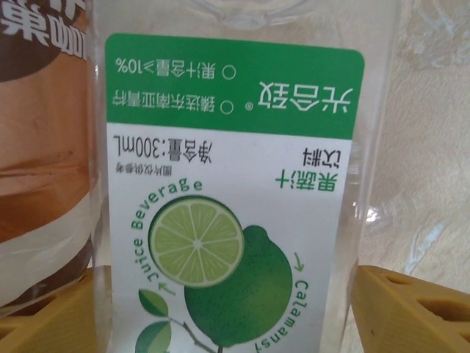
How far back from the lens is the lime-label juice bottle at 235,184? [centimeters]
6.3 cm
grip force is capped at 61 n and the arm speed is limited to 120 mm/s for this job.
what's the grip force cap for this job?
the grip force is capped at 61 n.
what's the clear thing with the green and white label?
a juice beverage bottle
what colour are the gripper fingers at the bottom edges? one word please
yellow
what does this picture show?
a close-up of a clear juice bottle with a green and white calamansi label, upside down in view, next to another bottle and between yellow gripper fingers.
